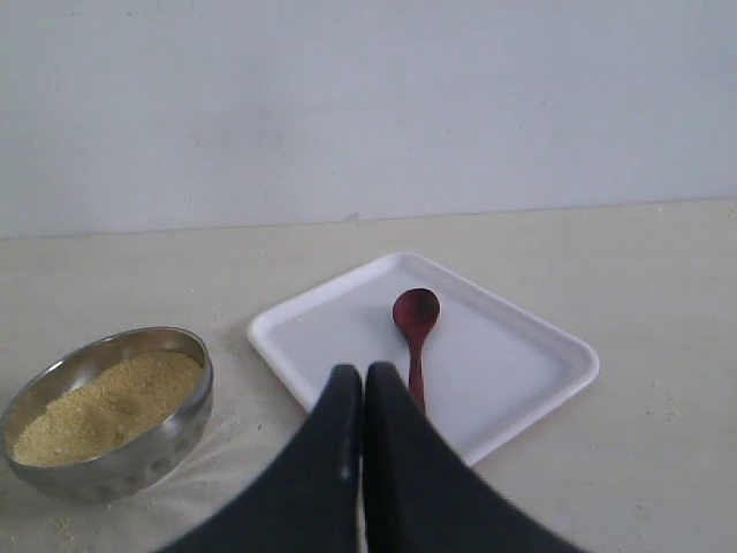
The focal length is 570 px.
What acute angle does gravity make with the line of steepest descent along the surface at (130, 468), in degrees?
12
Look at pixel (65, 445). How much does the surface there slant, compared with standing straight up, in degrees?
67
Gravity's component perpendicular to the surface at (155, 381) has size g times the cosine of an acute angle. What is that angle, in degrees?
13
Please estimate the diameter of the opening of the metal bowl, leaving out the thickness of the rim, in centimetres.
13.1
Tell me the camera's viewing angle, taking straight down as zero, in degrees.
60
